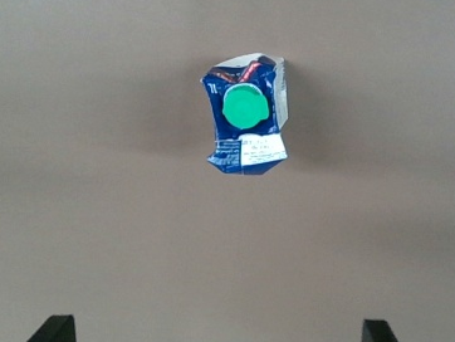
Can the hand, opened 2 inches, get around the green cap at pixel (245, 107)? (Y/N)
Y.
